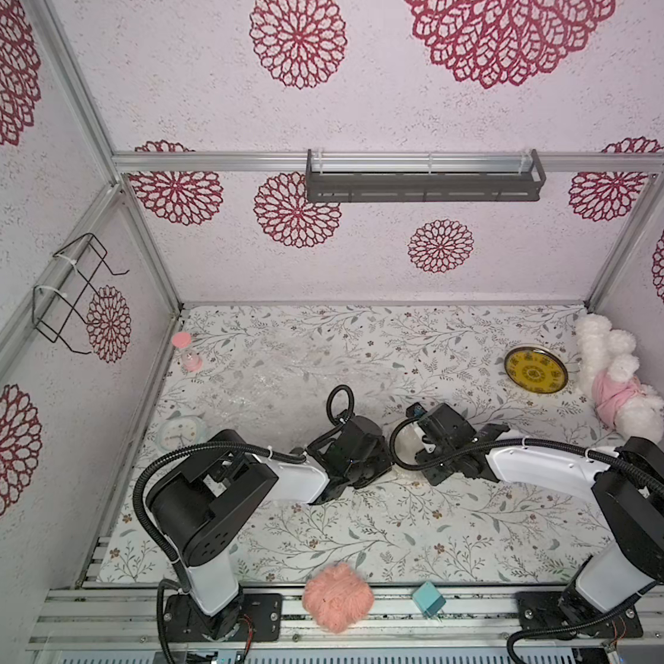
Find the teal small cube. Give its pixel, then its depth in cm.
(428, 598), 76.0 cm
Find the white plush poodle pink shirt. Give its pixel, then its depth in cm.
(610, 365), 93.8 cm
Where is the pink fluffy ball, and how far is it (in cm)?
(338, 597), 72.3 cm
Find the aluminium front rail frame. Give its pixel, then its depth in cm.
(75, 616), 77.1 cm
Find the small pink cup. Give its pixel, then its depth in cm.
(192, 362), 108.3 cm
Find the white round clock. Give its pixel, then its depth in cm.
(174, 434), 95.0 cm
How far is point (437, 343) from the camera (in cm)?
115.7
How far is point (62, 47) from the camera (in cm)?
77.1
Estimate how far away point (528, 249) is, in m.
1.15
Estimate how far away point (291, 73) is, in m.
0.83
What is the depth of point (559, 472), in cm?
54.0
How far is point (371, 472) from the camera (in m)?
0.82
